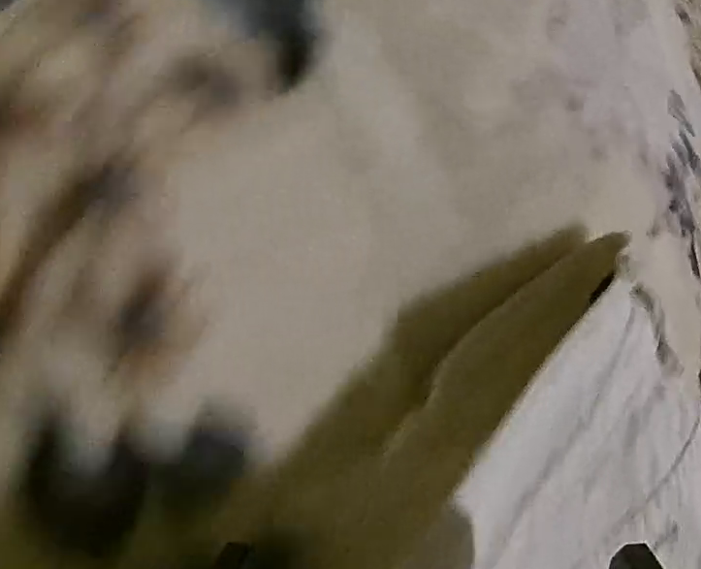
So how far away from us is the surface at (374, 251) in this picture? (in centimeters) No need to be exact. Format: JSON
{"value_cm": 15}
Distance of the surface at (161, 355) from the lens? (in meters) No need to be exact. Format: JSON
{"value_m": 0.11}
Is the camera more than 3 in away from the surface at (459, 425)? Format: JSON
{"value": true}
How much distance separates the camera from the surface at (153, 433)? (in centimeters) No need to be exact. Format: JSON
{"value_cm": 10}
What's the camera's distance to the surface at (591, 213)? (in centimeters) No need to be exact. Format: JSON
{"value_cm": 23}
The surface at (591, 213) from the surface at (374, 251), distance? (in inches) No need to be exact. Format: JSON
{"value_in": 5}
